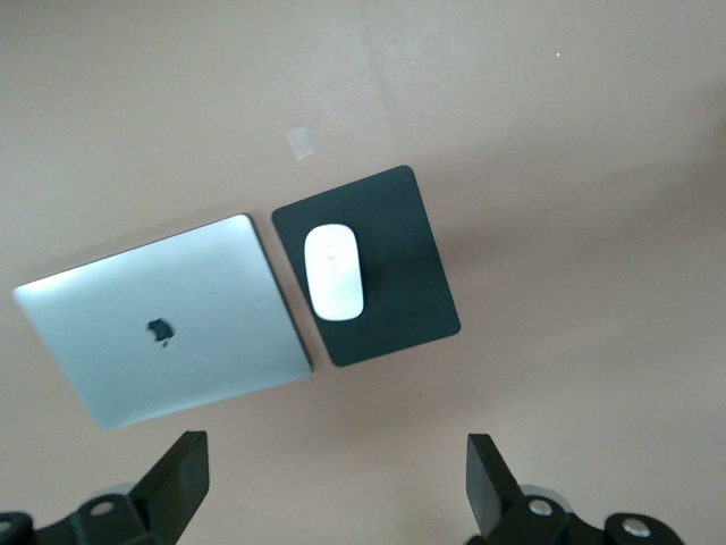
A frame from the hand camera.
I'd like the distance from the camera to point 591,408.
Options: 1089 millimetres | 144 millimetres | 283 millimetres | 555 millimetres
555 millimetres

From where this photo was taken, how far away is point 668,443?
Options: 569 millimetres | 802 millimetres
569 millimetres

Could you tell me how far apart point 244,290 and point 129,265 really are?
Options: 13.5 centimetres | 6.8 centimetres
13.5 centimetres

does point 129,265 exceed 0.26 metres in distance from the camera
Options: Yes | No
Yes

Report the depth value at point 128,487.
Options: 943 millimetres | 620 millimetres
620 millimetres

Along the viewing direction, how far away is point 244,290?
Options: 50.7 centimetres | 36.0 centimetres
50.7 centimetres

